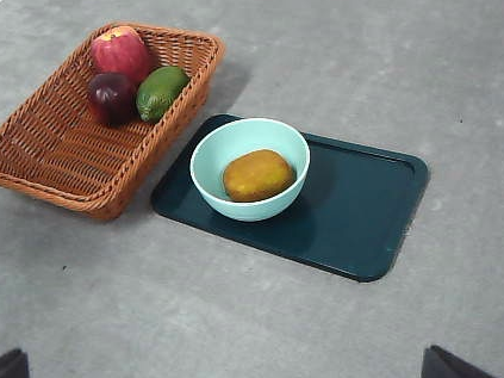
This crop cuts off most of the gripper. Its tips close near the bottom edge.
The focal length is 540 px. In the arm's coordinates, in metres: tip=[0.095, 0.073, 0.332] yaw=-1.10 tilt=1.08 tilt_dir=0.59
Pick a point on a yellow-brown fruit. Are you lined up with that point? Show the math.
Yellow-brown fruit: pixel (260, 173)
Going straight down, the gripper lands: below the image
Error right in the image: about -0.020 m
Error up in the image: about 0.338 m
Image right, in the arm's axes = (cos(yaw), sin(yaw)) = (cos(-1.10), sin(-1.10)) = (0.454, -0.891)
Image up, in the arm's axes = (-sin(yaw), cos(yaw)) = (0.891, 0.454)
Move = error right * image right + error up * image up = -0.020 * (0.454, -0.891) + 0.338 * (0.891, 0.454) = (0.292, 0.171) m
New position = tip + move = (0.095, 0.073) + (0.292, 0.171) = (0.387, 0.244) m
Length of the move = sqrt(0.292^2 + 0.171^2) = 0.338 m
Lined up (within 0.02 m)? 0.338 >= 0.02, so no
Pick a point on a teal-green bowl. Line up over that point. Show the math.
Teal-green bowl: pixel (213, 196)
Going straight down, the gripper lands: below the image
Error right in the image: about -0.071 m
Error up in the image: about 0.330 m
Image right, in the arm's axes = (cos(yaw), sin(yaw)) = (cos(-1.10), sin(-1.10)) = (0.454, -0.891)
Image up, in the arm's axes = (-sin(yaw), cos(yaw)) = (0.891, 0.454)
Move = error right * image right + error up * image up = -0.071 * (0.454, -0.891) + 0.330 * (0.891, 0.454) = (0.262, 0.213) m
New position = tip + move = (0.095, 0.073) + (0.262, 0.213) = (0.357, 0.286) m
Length of the move = sqrt(0.262^2 + 0.213^2) = 0.338 m
Lined up before moving (within 0.02 m)? 0.338 >= 0.02, so no
